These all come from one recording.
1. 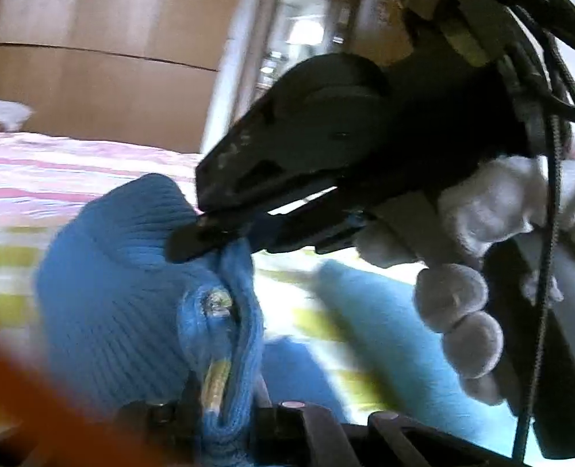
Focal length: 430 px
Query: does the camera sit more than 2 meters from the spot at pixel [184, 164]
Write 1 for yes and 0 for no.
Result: 0
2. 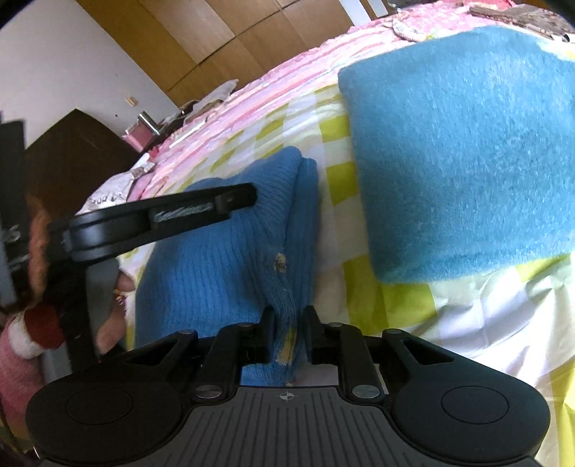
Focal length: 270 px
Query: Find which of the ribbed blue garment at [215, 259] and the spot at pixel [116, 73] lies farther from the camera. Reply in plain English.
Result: Comparing the ribbed blue garment at [215, 259] with the spot at pixel [116, 73], the object at greater depth is the spot at pixel [116, 73].
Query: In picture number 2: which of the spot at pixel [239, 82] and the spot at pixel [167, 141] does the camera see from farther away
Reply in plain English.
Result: When the spot at pixel [239, 82] and the spot at pixel [167, 141] are compared by camera distance, the farther is the spot at pixel [239, 82].
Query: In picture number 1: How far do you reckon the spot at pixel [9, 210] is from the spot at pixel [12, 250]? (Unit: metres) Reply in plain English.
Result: The distance of the spot at pixel [9, 210] from the spot at pixel [12, 250] is about 0.165 meters.
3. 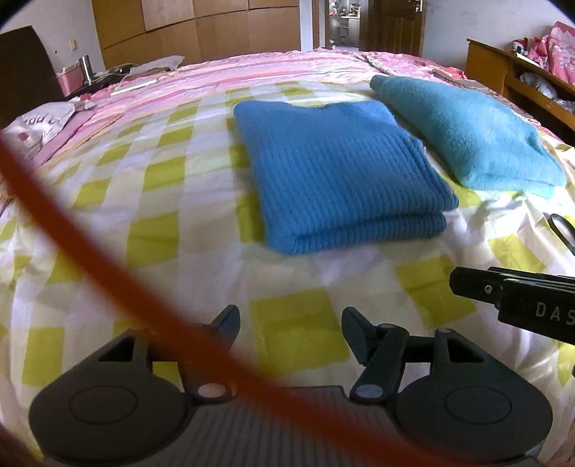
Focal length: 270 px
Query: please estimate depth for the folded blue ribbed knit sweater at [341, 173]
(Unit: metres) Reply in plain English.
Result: The distance from the camera to the folded blue ribbed knit sweater at [341, 173] is 0.206 meters.
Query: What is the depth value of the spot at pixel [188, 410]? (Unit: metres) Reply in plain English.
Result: The camera is separated from the spot at pixel [188, 410] by 0.051 meters.
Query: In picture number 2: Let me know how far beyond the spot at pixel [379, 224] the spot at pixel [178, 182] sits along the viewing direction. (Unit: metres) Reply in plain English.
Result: Along the optical axis, the spot at pixel [178, 182] is offset behind the spot at pixel [379, 224] by 0.466 meters.
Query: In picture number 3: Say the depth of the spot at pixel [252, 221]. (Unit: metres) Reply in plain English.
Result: The range from the camera to the spot at pixel [252, 221] is 0.232 meters.
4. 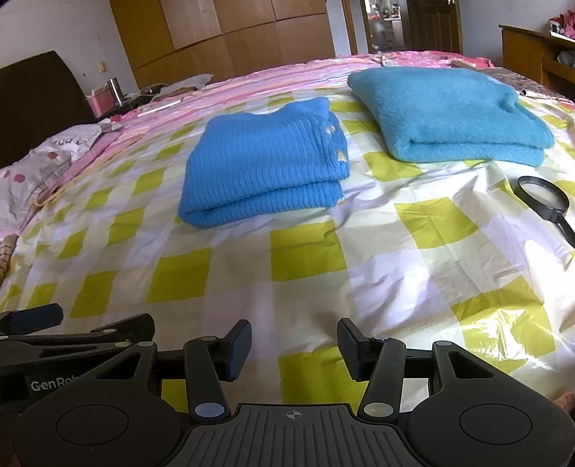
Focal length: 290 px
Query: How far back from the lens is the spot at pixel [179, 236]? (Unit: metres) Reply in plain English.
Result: The picture puts the spot at pixel [179, 236] at a depth of 0.279 meters.
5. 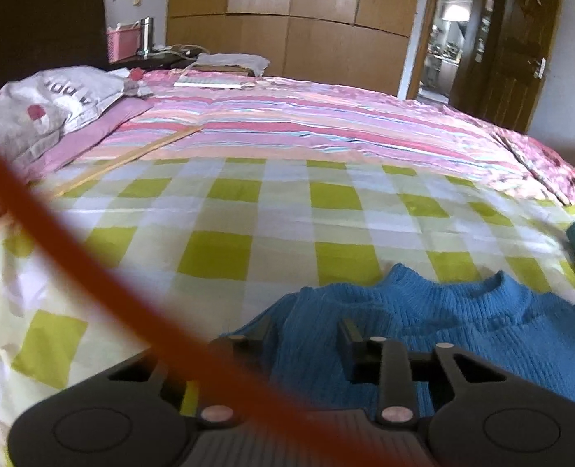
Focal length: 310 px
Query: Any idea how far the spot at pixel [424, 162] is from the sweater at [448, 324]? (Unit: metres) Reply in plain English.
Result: The distance of the spot at pixel [424, 162] from the sweater at [448, 324] is about 0.364 meters.
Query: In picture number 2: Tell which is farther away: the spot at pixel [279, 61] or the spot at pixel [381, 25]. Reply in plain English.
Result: Out of the spot at pixel [279, 61] and the spot at pixel [381, 25], the one further from the camera is the spot at pixel [279, 61].
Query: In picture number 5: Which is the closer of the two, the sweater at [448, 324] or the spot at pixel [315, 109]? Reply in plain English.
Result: Out of the sweater at [448, 324] and the spot at pixel [315, 109], closest to the camera is the sweater at [448, 324].
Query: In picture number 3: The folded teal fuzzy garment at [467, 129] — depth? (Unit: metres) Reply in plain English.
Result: The folded teal fuzzy garment at [467, 129] has a depth from the camera of 0.243 meters.
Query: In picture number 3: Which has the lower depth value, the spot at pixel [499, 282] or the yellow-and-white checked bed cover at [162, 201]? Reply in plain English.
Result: Comparing how far the spot at pixel [499, 282] and the yellow-and-white checked bed cover at [162, 201] are from the camera, the nearer is the spot at pixel [499, 282].
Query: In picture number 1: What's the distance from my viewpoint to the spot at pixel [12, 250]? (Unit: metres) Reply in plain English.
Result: The spot at pixel [12, 250] appears at a camera distance of 0.417 meters.
